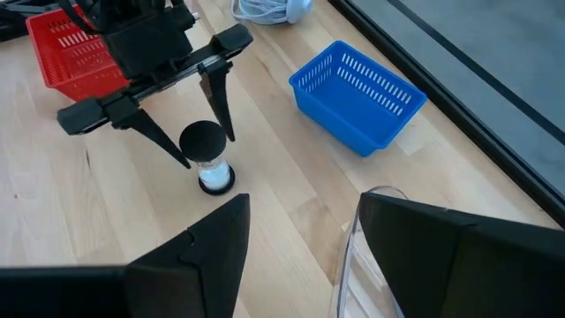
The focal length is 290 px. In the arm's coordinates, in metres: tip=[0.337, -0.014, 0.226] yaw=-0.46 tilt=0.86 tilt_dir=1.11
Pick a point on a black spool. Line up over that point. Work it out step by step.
Black spool: pixel (209, 159)
Where the gripper would land: (290, 277)
Offset right in the image ≈ -0.080 m
Offset up in the image ≈ 0.096 m
Image right, in the arm's axes = (cos(yaw), sin(yaw)) = (cos(-0.46), sin(-0.46)) = (0.896, -0.444)
Image up, in the arm's axes = (-sin(yaw), cos(yaw)) = (0.444, 0.896)
Move = offset right × image right + offset up × image up = -0.080 × (0.896, -0.444) + 0.096 × (0.444, 0.896) = (-0.029, 0.122) m
Target = tip + move = (0.337, -0.014) + (-0.029, 0.122) = (0.308, 0.108) m
Distance to move = √((-0.029)² + 0.122²) = 0.125 m
Lined up before moving (within 0.02 m)? 0.125 ≥ 0.02, so no
